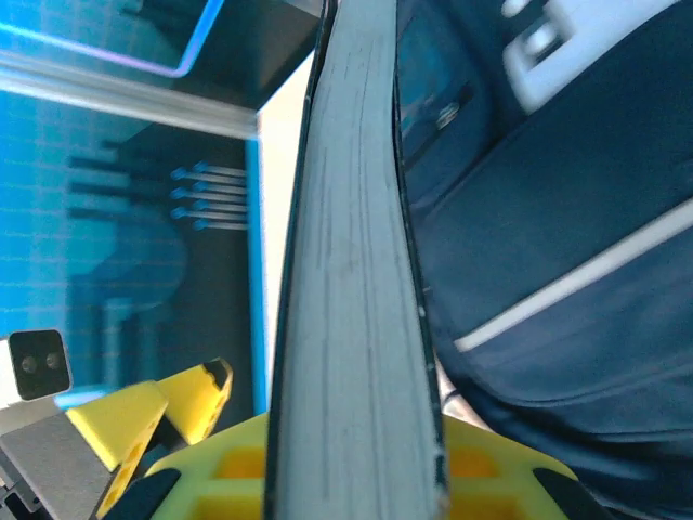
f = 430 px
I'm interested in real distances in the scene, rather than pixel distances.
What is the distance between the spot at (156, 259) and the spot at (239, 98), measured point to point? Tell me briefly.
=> Just about 33.5 centimetres.
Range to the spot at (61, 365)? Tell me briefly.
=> The depth is 27.4 centimetres.
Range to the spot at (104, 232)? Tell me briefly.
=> Depth: 69.9 centimetres.
